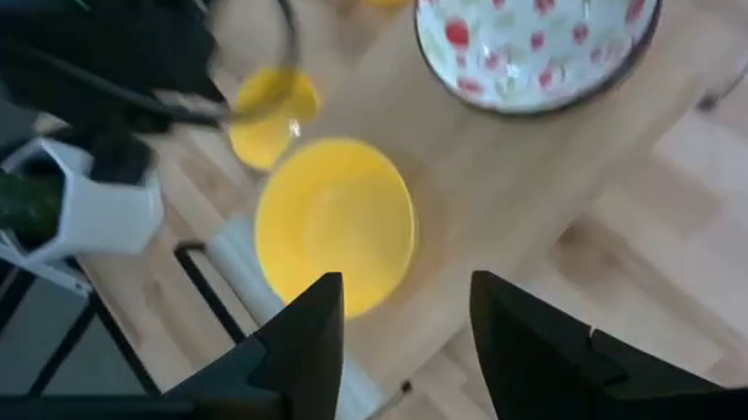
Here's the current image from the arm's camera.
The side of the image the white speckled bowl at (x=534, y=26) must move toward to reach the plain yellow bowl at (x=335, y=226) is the left.
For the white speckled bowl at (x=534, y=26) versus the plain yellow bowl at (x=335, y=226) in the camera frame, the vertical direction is up.
